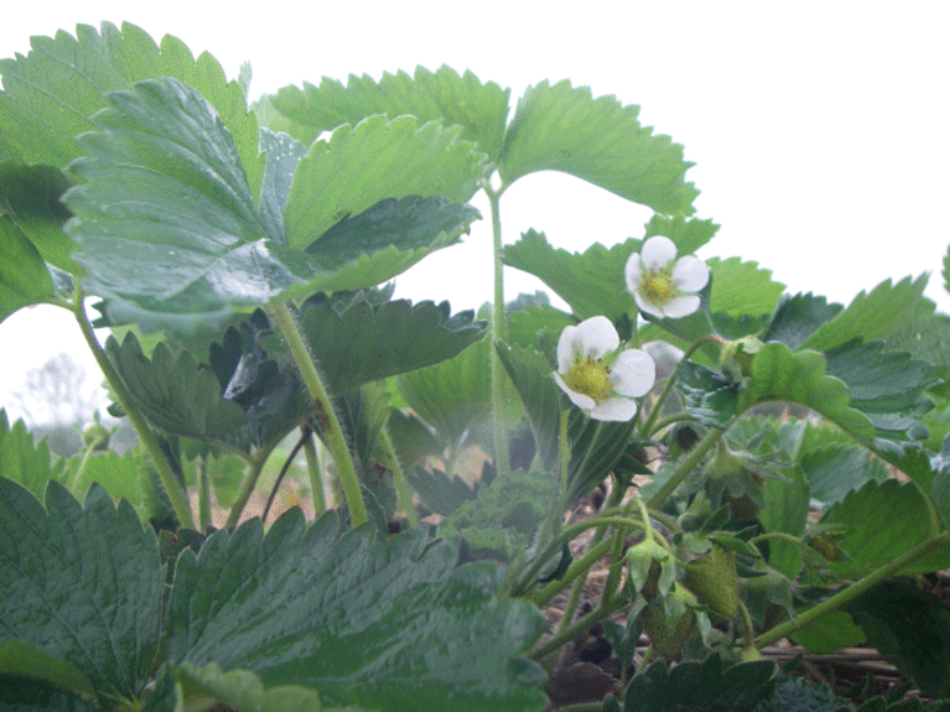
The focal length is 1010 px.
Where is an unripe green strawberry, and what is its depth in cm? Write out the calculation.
Location: (670, 621)
Opposite edges: (660, 654), (683, 586)
Span in the image = √((683 − 660)² + (654 − 586)²) = 72 px
Actual span ≈ 1.6 cm
Depth = focal length × actual span ÷ span in the image = 1010 × 1.6 ÷ 72 = 22.4 cm
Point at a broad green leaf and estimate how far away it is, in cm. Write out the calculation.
Location: (400, 100)
Opposite edges: (269, 97), (506, 106)
Span in the image = √((506 − 269)² + (106 − 97)²) = 237 px
Actual span ≈ 7.9 cm
Depth = focal length × actual span ÷ span in the image = 1010 × 7.9 ÷ 237 = 33.7 cm
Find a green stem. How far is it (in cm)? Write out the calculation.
Location: (497, 336)
Opposite edges: (488, 186), (500, 473)
Span in the image = √((500 − 488)² + (473 − 186)²) = 287 px
Actual span ≈ 9.2 cm
Depth = focal length × actual span ÷ span in the image = 1010 × 9.2 ÷ 287 = 32.4 cm
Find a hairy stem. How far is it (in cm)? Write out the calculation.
Location: (135, 419)
Opposite edges: (76, 287), (194, 525)
Span in the image = √((194 − 76)² + (525 − 287)²) = 266 px
Actual span ≈ 7.5 cm
Depth = focal length × actual span ÷ span in the image = 1010 × 7.5 ÷ 266 = 28.5 cm
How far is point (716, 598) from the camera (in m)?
0.23
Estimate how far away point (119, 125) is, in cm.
21.7
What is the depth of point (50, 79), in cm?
25.0
